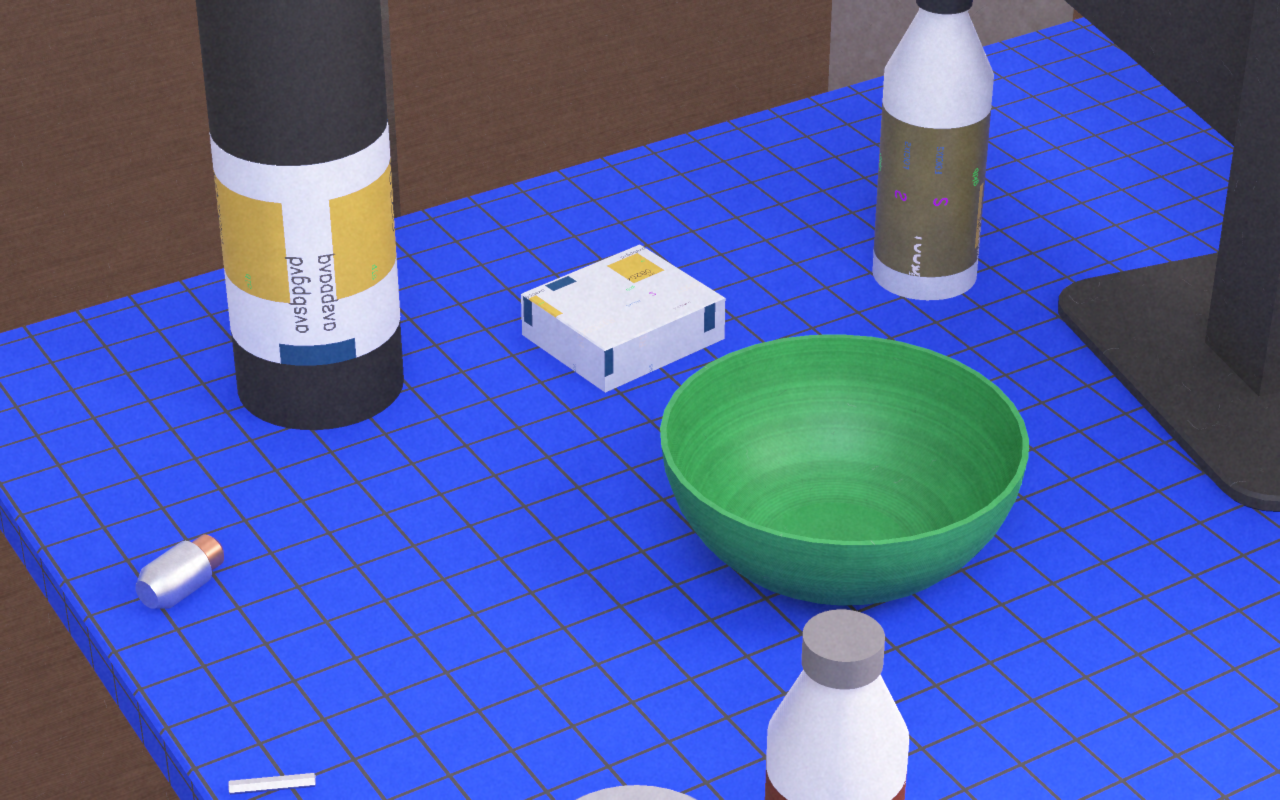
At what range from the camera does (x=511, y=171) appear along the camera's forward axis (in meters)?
3.38

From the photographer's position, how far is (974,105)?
1.36 m

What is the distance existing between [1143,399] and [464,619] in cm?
38.6

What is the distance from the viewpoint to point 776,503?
125.2 cm

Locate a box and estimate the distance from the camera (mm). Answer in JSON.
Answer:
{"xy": [623, 317], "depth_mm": 1353}

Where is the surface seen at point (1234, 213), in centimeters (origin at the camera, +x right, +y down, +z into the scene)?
(30.6, -9.6, 131.0)

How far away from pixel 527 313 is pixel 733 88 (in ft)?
7.37

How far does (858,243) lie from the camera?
57.91 inches

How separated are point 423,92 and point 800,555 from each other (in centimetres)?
252.0

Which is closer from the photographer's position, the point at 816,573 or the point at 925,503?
the point at 816,573

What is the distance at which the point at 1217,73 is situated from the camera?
53.17 inches

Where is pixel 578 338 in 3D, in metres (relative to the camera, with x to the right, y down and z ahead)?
(-0.032, -0.032, 1.343)

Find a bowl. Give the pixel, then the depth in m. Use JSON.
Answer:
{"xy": [843, 465], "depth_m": 1.267}

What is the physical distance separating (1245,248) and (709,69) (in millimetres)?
2365

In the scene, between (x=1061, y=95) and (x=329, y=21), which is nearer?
(x=329, y=21)

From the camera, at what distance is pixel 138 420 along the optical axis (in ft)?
4.34

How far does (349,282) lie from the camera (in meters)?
1.27

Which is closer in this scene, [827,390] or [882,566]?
[882,566]

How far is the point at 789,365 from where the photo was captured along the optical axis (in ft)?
4.14
